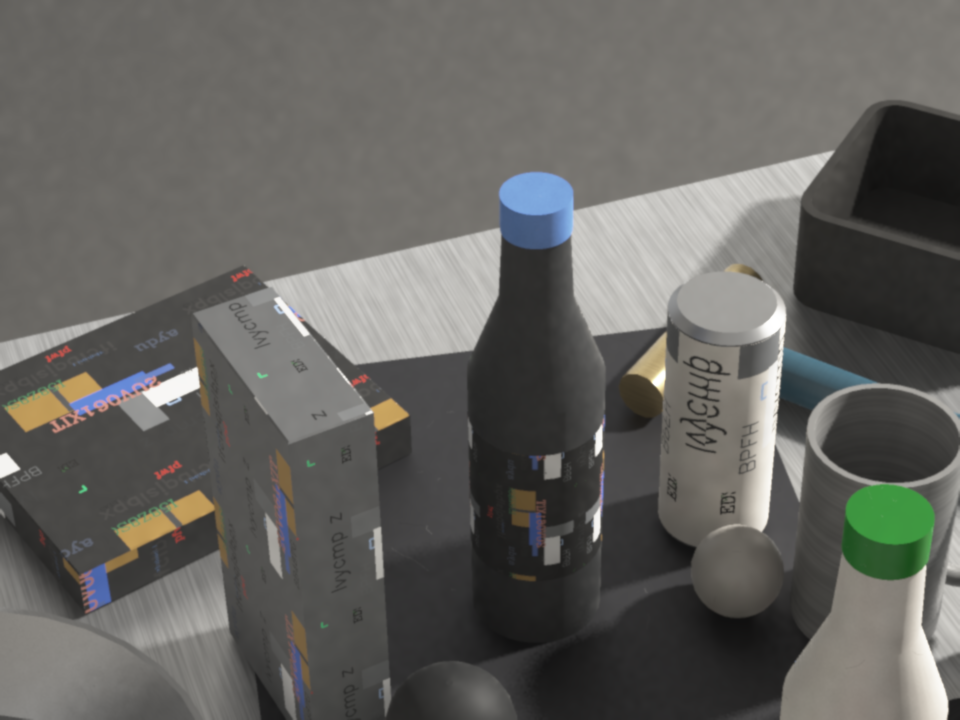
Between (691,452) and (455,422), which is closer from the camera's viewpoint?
(691,452)

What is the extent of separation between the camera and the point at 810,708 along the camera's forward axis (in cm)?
81.6

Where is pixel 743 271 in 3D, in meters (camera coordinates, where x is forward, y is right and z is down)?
(1.217, 0.141, -0.047)

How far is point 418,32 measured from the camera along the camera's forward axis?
3.148m

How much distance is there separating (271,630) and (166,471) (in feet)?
0.482

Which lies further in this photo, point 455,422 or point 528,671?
point 455,422

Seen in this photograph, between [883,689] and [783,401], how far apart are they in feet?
1.272

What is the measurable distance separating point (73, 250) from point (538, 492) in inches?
73.49

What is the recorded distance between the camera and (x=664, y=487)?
3.548 feet

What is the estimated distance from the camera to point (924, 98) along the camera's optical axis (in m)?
3.000

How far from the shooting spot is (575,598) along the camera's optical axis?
1.034 m

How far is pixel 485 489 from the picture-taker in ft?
3.274

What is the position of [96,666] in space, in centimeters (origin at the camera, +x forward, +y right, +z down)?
(99.4, -16.8, 13.4)

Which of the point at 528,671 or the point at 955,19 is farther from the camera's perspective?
the point at 955,19

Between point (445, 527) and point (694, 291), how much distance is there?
6.99 inches

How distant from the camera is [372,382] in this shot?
3.771 feet

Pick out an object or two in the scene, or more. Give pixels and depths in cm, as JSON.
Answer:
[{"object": "ball", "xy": [737, 571], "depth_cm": 102.7}, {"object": "bottle", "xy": [536, 429], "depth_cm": 96.2}]

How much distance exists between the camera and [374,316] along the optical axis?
123.6 centimetres
